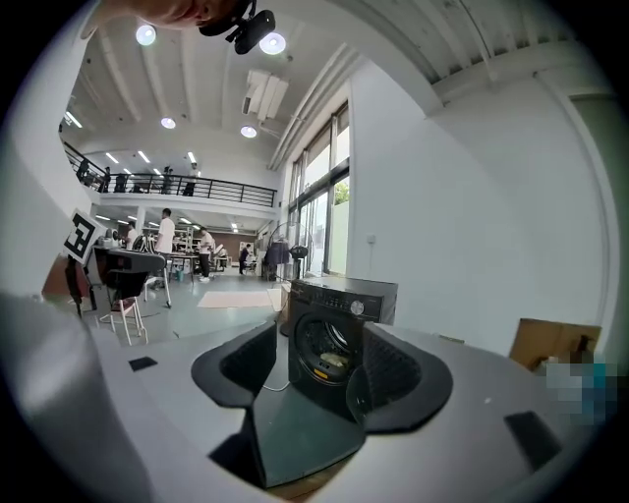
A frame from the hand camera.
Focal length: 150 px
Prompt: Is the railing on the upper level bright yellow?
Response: No, it's black.

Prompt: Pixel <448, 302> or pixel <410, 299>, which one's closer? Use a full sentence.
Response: Weighing pixel <410, 299> against pixel <448, 302> for camera distance, the nearer is pixel <448, 302>.

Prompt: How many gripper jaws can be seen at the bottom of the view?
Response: Two jaws.

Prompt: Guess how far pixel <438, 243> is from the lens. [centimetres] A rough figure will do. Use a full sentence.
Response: Measured from the camera, pixel <438, 243> is 95cm away.

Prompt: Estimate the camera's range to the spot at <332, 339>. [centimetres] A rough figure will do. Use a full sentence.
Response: The spot at <332, 339> has a depth from the camera of 99cm.

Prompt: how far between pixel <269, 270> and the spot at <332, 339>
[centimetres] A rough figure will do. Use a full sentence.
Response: The direct distance between pixel <269, 270> and the spot at <332, 339> works out to 413cm.

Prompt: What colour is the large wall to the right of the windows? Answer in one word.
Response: White

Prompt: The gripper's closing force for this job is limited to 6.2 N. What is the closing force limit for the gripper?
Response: The gripper's closing force is limited to 6.2 N.

